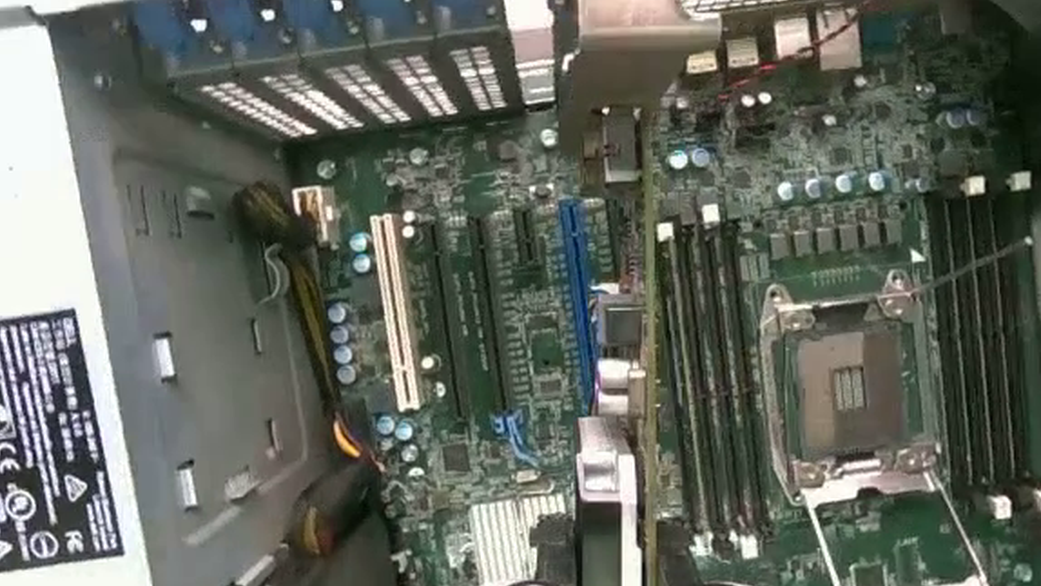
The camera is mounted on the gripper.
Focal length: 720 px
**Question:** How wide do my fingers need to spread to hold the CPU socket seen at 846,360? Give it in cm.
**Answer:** 7.6 cm

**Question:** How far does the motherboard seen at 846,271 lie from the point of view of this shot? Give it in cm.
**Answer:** 32.6 cm

